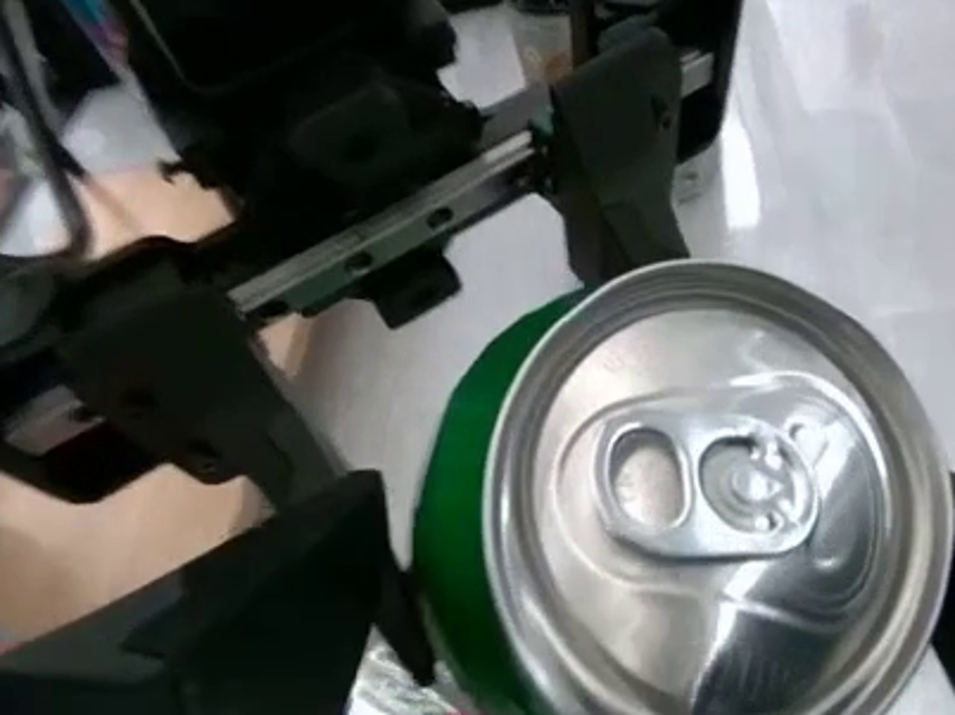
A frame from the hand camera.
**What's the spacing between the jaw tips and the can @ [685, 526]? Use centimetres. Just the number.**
2.4

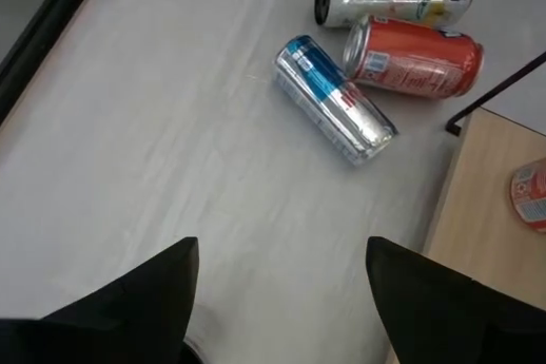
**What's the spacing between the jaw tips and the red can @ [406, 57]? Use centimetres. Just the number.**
28.7

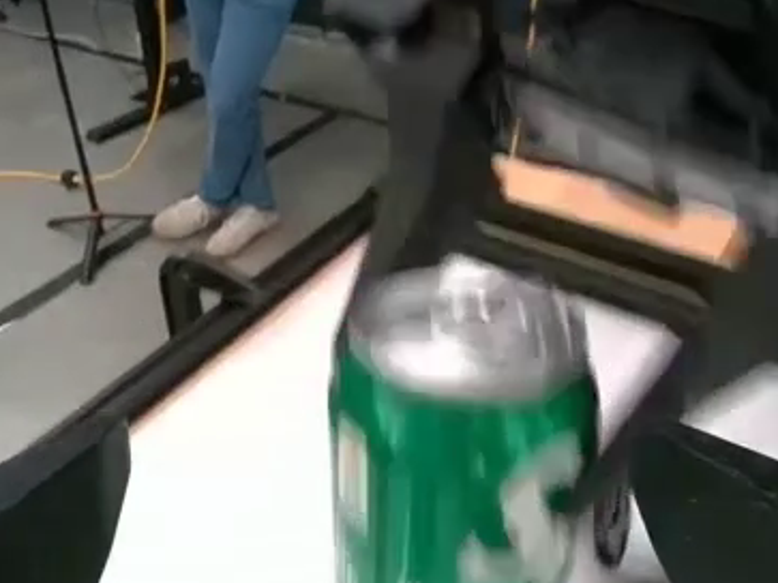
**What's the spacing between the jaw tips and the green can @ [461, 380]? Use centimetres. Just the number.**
3.8

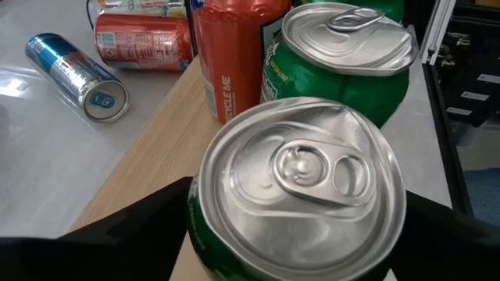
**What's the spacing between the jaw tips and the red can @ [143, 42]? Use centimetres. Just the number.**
27.0

